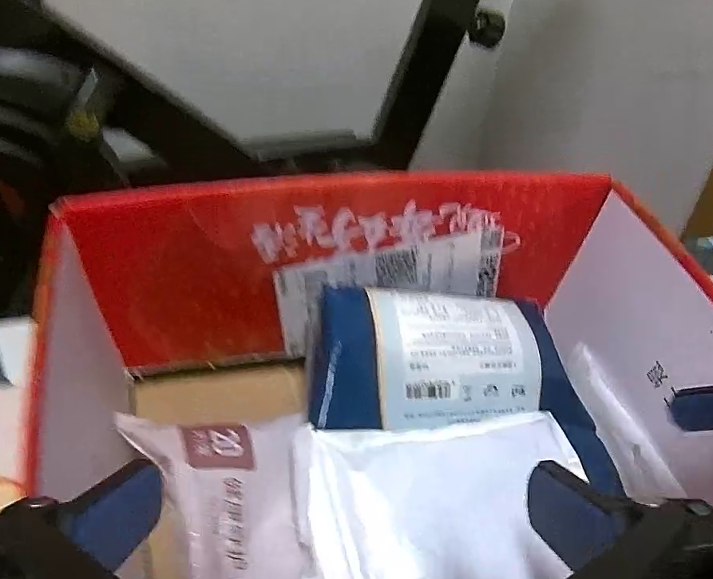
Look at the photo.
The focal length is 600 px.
What's the depth of the point at (x=656, y=541) in this frame?
[A] 2.9 in [B] 6.2 in
=> [A]
Which is at less depth: the point at (x=501, y=363) or the point at (x=525, y=46)?
[A] the point at (x=525, y=46) [B] the point at (x=501, y=363)
=> [B]
What's the depth to the point at (x=596, y=531)?
[A] 4.0 in [B] 6.1 in [C] 9.3 in
=> [A]
Compute the depth of the point at (x=572, y=306) in camera coordinates.
[A] 14.0 in [B] 23.5 in
=> [A]
Where along the depth axis is the point at (x=703, y=26), counting from the camera?
[A] 21.9 in [B] 12.3 in
=> [A]
